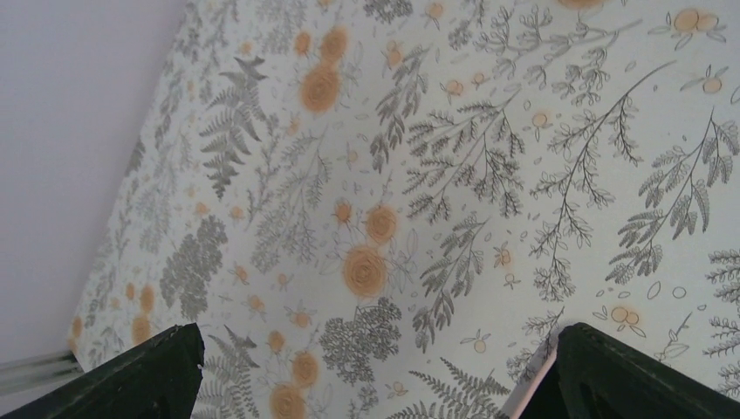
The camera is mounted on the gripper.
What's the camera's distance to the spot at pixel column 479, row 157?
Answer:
11 inches
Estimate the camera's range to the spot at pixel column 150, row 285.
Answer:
18 inches
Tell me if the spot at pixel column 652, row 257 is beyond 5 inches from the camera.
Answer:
yes
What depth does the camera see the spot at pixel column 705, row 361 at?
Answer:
8 inches
